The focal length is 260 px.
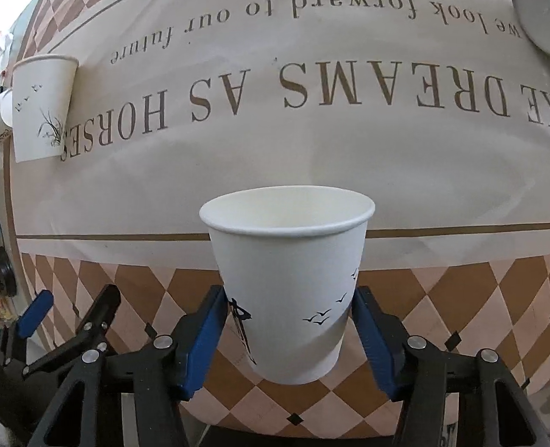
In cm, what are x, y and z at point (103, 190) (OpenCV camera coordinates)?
(-14.1, -2.7, 18.0)

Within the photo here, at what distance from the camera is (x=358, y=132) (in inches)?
5.32

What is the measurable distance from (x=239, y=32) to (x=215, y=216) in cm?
12.8

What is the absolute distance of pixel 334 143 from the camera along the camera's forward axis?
0.139m

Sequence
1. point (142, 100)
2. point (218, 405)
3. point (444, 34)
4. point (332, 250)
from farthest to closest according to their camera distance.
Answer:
point (218, 405), point (142, 100), point (444, 34), point (332, 250)

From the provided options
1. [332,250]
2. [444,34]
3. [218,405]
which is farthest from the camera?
[218,405]

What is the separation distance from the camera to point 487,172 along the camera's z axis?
120 mm

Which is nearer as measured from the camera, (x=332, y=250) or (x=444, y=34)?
(x=332, y=250)

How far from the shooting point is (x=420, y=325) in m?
0.147

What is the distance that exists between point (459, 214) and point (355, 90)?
0.097 metres

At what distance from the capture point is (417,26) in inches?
4.40

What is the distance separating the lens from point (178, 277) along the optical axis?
0.582 ft

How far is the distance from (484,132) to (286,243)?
0.479 ft

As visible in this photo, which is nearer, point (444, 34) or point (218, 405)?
point (444, 34)

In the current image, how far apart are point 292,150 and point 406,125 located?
0.225 ft

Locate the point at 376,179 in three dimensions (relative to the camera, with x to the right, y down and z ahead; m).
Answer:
(0.057, -0.025, 0.138)

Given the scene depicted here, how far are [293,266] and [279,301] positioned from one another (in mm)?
15

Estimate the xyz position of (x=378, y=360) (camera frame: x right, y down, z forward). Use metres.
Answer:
(0.033, 0.045, 0.072)

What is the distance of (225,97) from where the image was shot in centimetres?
14.6

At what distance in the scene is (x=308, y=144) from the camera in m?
0.142

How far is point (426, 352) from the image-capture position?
62mm

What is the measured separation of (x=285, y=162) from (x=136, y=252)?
0.132 m
